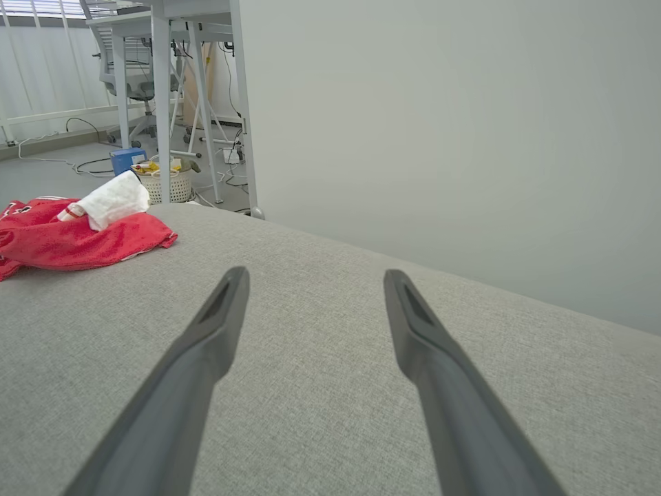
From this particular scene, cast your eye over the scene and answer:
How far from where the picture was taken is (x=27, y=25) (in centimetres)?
201.5

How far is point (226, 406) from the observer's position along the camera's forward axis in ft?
0.703

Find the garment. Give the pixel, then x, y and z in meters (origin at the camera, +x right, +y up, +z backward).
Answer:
[63,238], at (-0.278, 0.010, -0.328)

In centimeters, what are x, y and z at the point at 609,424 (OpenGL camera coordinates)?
(17.4, -11.0, -21.7)

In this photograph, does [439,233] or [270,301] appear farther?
[439,233]

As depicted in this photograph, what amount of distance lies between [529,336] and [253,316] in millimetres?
232

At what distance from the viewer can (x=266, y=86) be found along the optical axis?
2.205 feet

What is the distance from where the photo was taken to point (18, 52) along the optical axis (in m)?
2.030

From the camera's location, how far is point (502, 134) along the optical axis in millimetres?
489

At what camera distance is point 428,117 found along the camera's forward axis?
532 millimetres

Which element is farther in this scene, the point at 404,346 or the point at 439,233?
the point at 439,233

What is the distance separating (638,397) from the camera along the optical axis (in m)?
0.238

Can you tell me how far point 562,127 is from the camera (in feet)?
1.473

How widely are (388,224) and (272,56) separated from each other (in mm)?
391

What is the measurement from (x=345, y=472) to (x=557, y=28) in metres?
0.517

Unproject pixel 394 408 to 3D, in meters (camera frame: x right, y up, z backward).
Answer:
(0.041, -0.102, -0.218)

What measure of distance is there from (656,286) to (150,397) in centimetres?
61.6

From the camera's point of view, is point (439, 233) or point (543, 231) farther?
point (439, 233)
